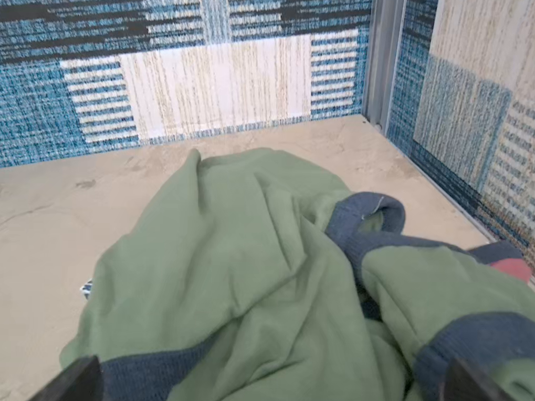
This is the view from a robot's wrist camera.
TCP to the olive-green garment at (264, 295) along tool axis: 5.0 centimeters
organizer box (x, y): not in this picture
